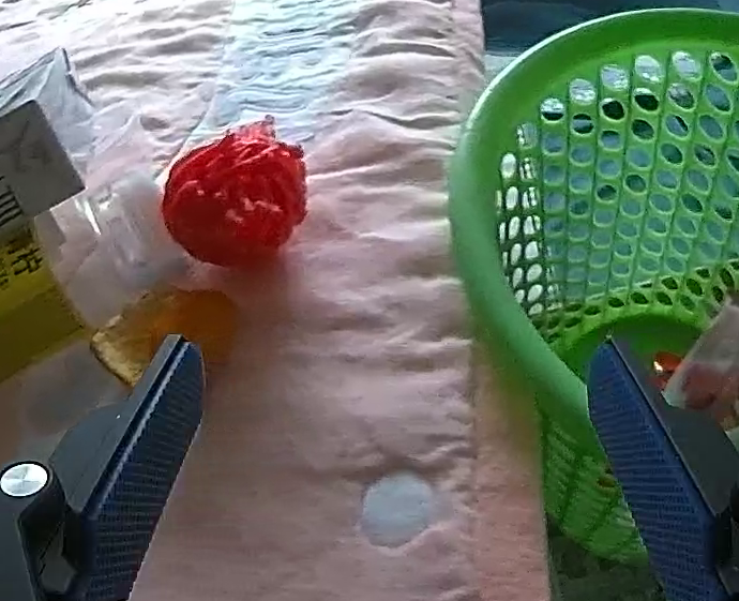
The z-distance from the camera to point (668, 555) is 80mm.
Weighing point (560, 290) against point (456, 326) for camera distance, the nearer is point (456, 326).
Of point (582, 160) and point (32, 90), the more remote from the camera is point (582, 160).
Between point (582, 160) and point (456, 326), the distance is 168mm.
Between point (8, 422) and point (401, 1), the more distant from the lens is point (401, 1).
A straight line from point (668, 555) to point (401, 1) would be 374mm long.
